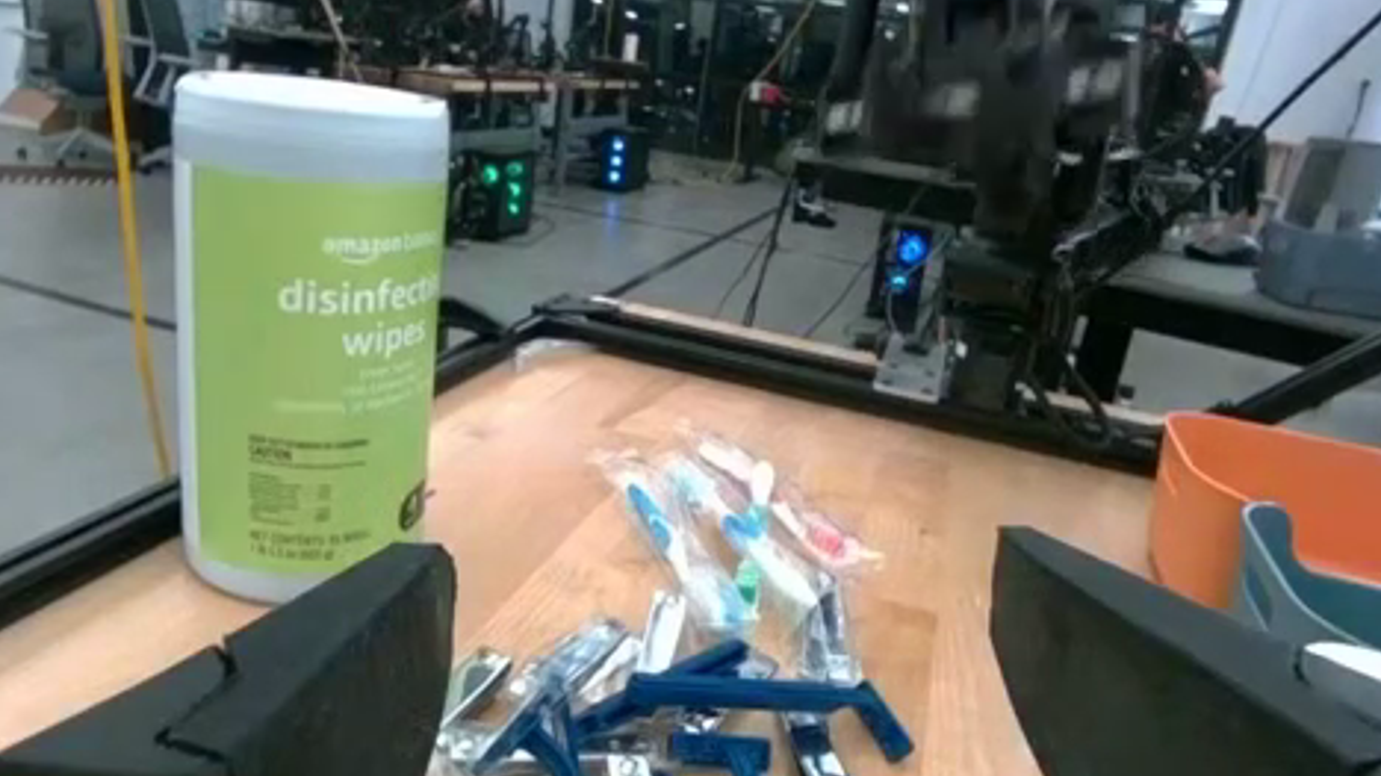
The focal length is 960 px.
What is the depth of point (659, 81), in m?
5.74
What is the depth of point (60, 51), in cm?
547.5
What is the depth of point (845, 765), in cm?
35.6
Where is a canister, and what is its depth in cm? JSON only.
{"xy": [311, 323], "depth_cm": 36.5}
